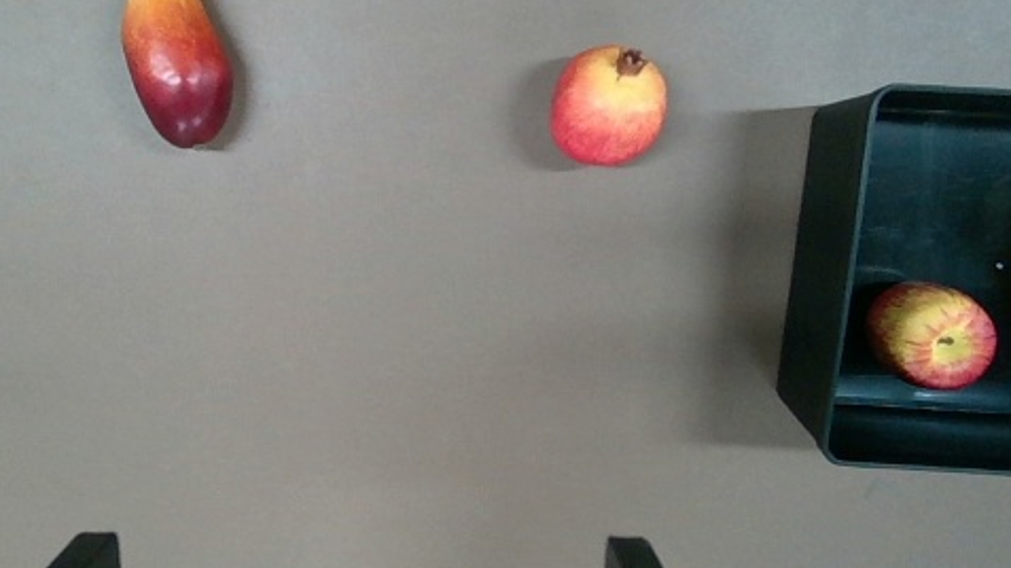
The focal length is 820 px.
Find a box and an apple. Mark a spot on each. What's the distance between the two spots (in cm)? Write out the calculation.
Box: at (927, 176), depth: about 59.2 cm
Apple: at (931, 333), depth: about 54.2 cm
Gap in the image plane: about 11.4 cm
Depth gap = 59.2 - 54.2 = 5.0 cm
Total distance = sqrt(gap in the image plane^2 + depth gap^2) = sqrt(11.4^2 + 5.0^2) = 12.4 cm
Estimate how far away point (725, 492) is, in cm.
63.9
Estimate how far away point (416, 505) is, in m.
0.652
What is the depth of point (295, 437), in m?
0.648
